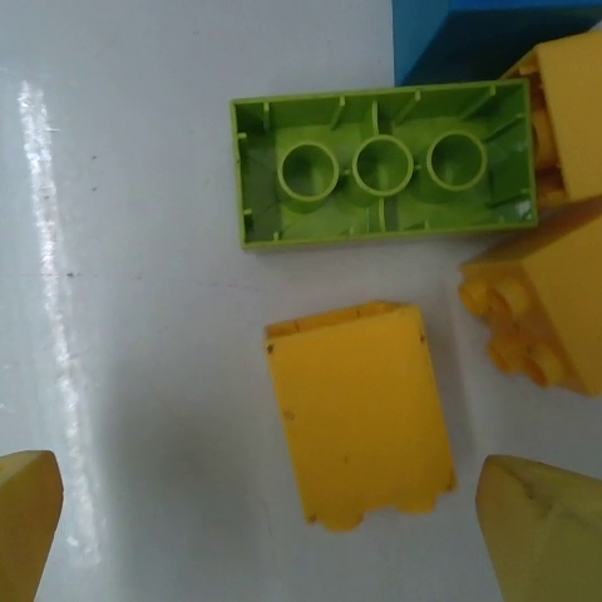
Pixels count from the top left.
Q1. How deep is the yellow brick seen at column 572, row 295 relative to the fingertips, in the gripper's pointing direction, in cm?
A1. 1.9 centimeters

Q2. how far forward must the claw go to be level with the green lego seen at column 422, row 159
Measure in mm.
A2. 43 millimeters

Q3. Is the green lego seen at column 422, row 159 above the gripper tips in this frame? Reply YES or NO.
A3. YES

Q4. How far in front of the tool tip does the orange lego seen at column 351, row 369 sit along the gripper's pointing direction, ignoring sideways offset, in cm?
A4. 1.3 centimeters

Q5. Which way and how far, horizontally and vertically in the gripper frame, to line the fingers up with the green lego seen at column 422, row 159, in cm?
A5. Right 3.3 centimeters and up 5.1 centimeters

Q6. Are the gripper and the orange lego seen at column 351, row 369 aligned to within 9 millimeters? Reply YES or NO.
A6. NO

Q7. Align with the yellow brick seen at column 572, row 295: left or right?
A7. Right

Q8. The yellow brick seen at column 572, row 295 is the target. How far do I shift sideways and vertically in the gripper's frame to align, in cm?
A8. Right 6.0 centimeters and up 2.9 centimeters

